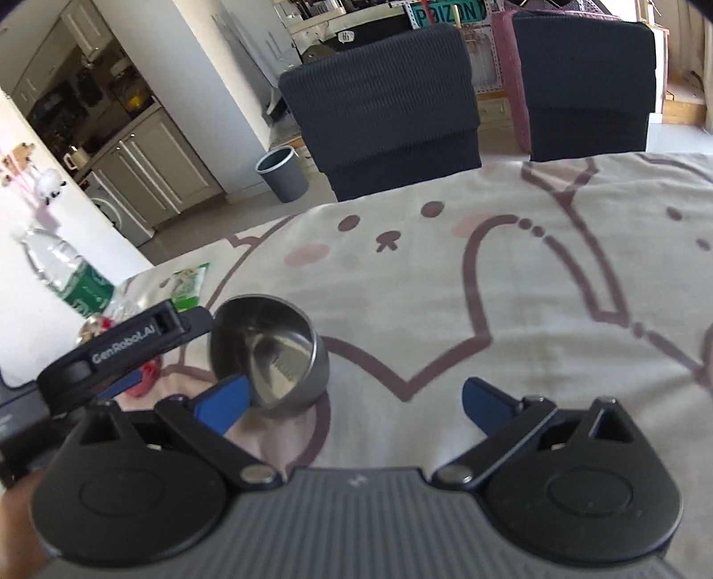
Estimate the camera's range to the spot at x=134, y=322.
14.9 centimeters.
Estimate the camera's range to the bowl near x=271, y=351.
21.8 centimeters.
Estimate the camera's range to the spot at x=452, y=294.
27.2 centimeters.
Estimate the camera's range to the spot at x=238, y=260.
40.4 centimeters.
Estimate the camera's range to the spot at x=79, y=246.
76.1 centimeters.
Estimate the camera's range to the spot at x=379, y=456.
21.9 centimeters.
